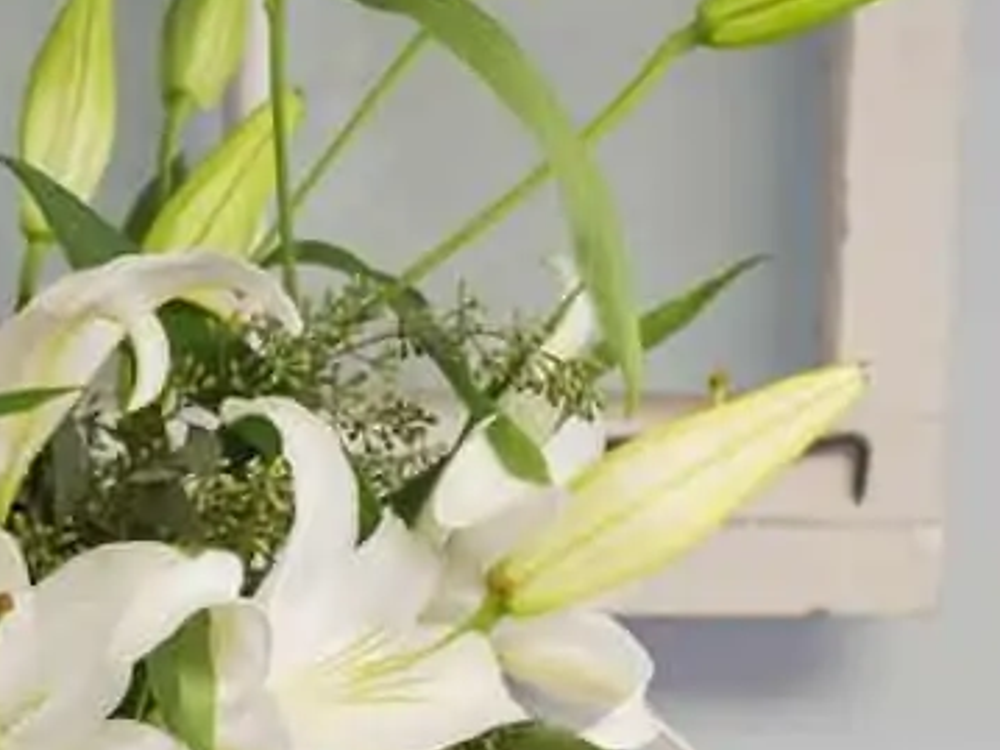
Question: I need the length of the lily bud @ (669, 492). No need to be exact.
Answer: It's 13 cm long.

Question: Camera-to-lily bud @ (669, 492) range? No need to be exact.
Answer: 169 cm.

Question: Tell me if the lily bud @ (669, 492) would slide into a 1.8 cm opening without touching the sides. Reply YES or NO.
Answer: NO.

